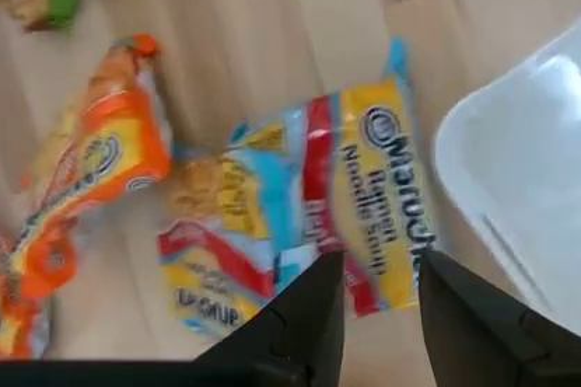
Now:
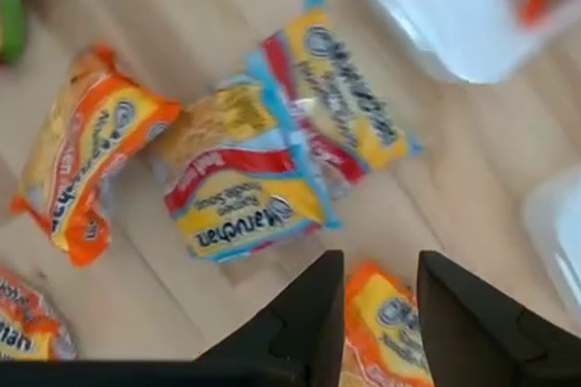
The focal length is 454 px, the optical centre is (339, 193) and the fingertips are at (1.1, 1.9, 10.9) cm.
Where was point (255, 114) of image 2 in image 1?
[248, 213]
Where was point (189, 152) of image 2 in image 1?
[180, 211]
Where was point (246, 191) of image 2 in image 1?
[224, 282]
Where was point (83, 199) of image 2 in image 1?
[47, 230]
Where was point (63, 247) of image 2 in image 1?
[19, 270]
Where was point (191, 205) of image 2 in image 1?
[176, 259]
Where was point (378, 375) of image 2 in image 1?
out of view
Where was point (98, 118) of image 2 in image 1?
[93, 141]
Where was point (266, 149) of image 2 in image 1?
[249, 258]
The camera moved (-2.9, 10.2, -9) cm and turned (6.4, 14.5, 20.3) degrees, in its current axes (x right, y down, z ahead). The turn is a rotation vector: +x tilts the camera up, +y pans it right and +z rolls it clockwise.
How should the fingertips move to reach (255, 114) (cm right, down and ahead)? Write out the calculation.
In image 1: (248, 213)
Lens distortion: small
Corrected for the turn = (248, 213) rotated by (-6.4, -14.5, -20.3) degrees = (143, 323)
Disparity in y = 323 - 114 = 209 px
Pixels from centre = 323 - 193 = 130 px
Depth = (focal length × move down - pixels from centre × move ahead) / disparity = (454 × 10.2 - 130 × (-9)) / 209 = (4630.8 - (-1170)) / 209 = 5800.8 / 209 = 27.8 cm
Right of the camera = (x - centre x) × depth / focal length = (255 - 339) × 27.8 / 454 = -5.1 cm
Down from the camera = (y - centre y) × depth / focal length = (114 - 193) × 27.8 / 454 = -4.8 cm
From the fingertips = (right, down, depth) - fingertips = (-5.1, -4.8, 27.8) - (1.1, 1.9, 10.9) = (-6.2, -6.7, 16.9) cm
Between the fingers? no
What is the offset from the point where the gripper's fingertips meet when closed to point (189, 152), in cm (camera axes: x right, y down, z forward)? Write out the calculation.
In image 1: (180, 211)
Lens distortion: small
Corrected for the turn = (180, 211) rotated by (-6.4, -14.5, -20.3) degrees = (62, 352)
Disparity in y = 352 - 152 = 200 px
Pixels from centre = 352 - 193 = 159 px
Depth = (focal length × move down - pixels from centre × move ahead) / disparity = (454 × 10.2 - 159 × (-9)) / 200 = (4630.8 - (-1431)) / 200 = 6061.8 / 200 = 30.3 cm
Right of the camera = (x - centre x) × depth / focal length = (189 - 339) × 30.3 / 454 = -10.0 cm
Down from the camera = (y - centre y) × depth / focal length = (152 - 193) × 30.3 / 454 = -2.7 cm
From the fingertips = (right, down, depth) - fingertips = (-10.0, -2.7, 30.3) - (1.1, 1.9, 10.9) = (-11.1, -4.6, 19.4) cm
Between the fingers? no
